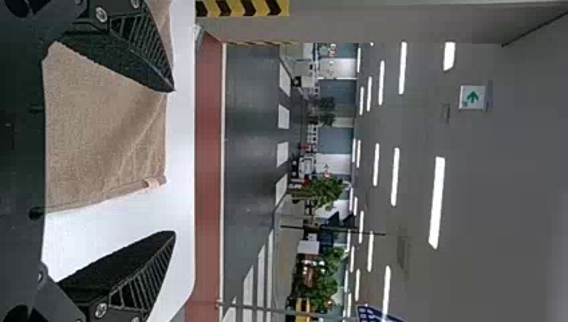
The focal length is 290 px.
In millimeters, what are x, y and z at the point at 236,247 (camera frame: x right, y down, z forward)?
(-696, 1177, 3901)

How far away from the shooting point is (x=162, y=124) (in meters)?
0.524

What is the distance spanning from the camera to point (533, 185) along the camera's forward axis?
2.190 metres

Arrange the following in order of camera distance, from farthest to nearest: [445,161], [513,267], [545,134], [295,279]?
1. [295,279]
2. [445,161]
3. [513,267]
4. [545,134]

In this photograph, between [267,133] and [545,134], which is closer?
[545,134]

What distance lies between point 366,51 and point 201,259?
10.163m

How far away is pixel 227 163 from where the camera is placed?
337.6cm

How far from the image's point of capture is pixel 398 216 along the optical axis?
6.045m

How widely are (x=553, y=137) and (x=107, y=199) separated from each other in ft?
8.736

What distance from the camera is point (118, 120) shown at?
1.333 ft

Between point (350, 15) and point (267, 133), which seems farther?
point (267, 133)

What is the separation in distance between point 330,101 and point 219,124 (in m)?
9.491

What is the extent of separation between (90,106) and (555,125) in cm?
268.4

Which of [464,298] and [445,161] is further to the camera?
[445,161]

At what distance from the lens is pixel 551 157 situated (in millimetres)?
2035

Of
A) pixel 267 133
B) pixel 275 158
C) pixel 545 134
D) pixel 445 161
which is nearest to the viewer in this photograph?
pixel 545 134

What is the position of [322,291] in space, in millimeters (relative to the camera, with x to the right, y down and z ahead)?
(1202, 4683, 10291)

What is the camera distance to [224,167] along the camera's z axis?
331.0 centimetres

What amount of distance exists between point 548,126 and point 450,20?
3.425ft

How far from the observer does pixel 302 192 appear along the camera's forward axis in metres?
9.099

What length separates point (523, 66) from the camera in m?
2.371

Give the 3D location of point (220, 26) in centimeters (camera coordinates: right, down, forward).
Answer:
(-58.6, -115.1, 249.8)

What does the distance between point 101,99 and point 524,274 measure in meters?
2.953
